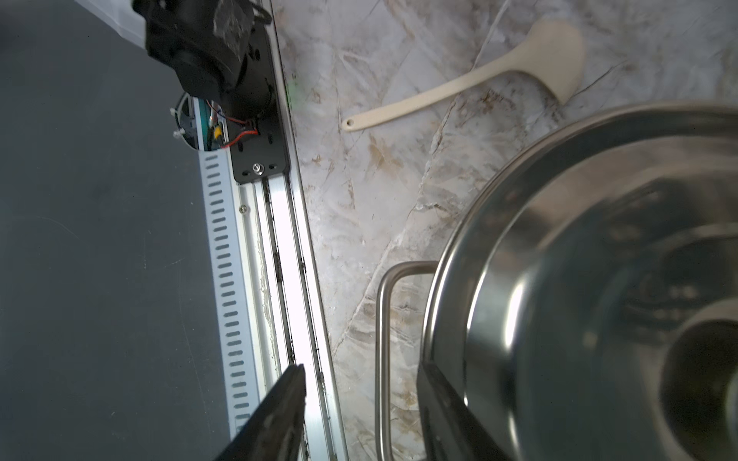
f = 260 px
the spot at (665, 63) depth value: 0.300 m
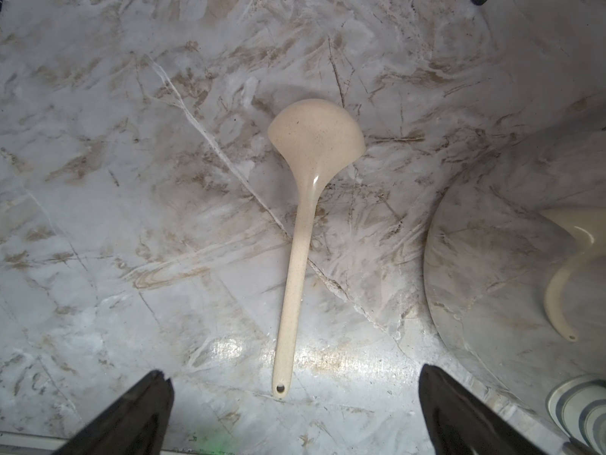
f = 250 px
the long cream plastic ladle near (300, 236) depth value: 0.224 m
